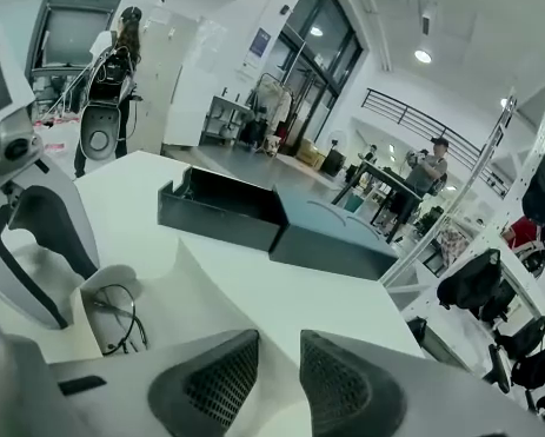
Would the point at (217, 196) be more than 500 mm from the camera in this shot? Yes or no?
no
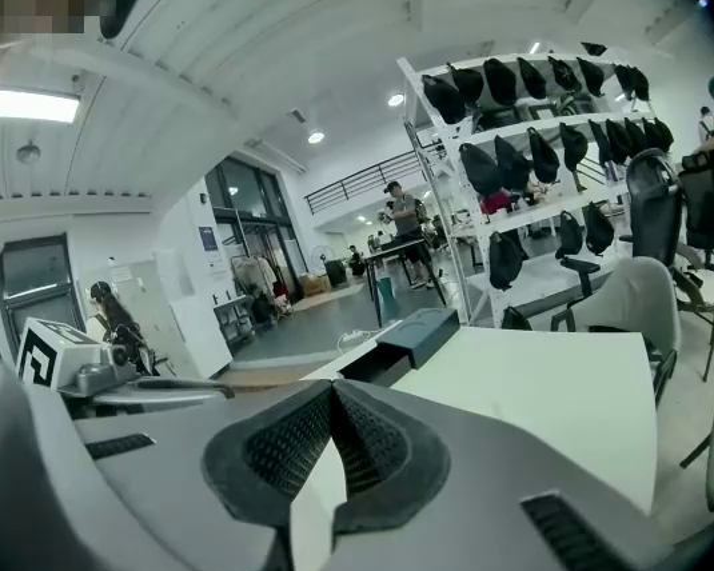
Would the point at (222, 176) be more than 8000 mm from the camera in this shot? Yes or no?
no
